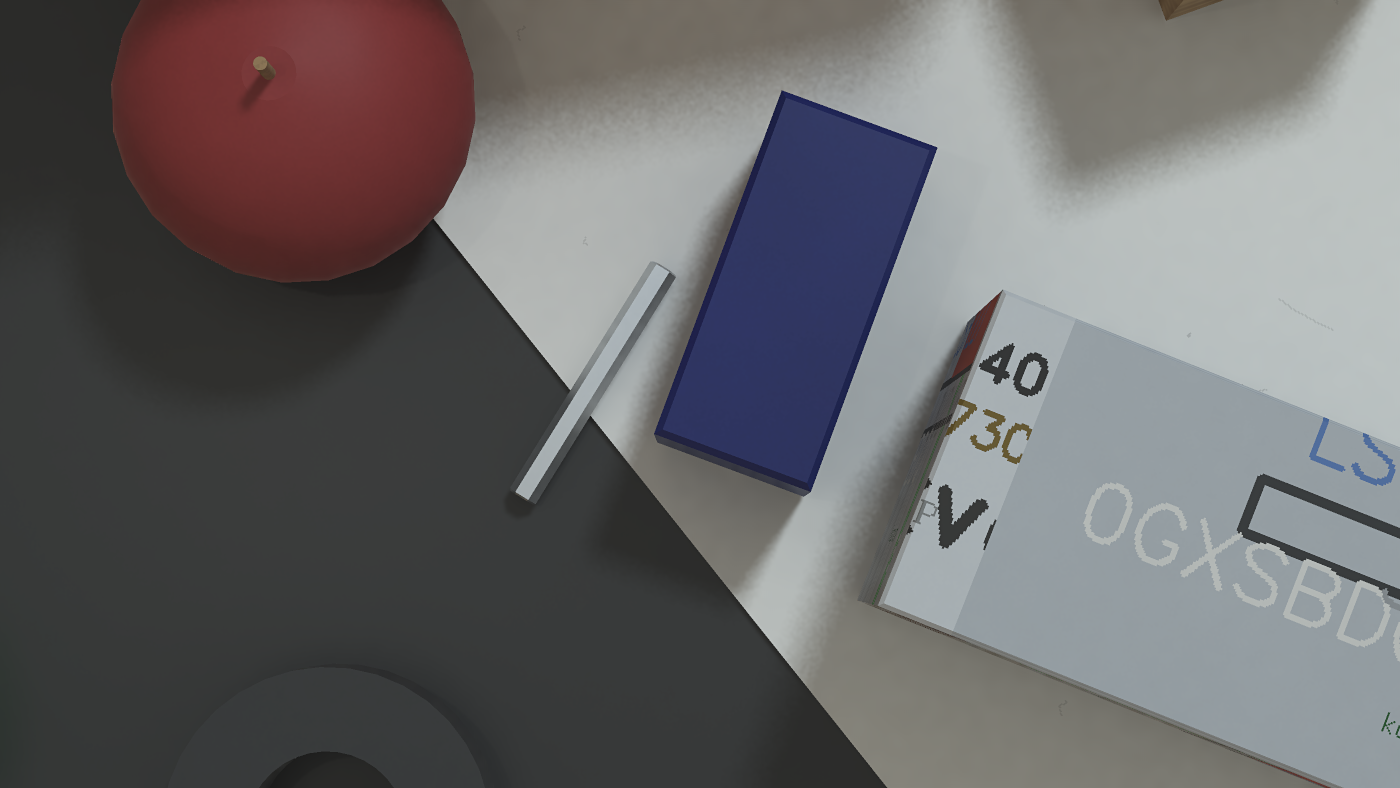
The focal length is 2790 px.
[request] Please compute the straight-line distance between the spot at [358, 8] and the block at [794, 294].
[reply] ~0.098m
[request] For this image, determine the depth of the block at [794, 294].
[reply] 0.533m or so.
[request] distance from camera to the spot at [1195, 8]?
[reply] Roughly 0.575m from the viewpoint.
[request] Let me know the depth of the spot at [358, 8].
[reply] It's about 0.518m away.
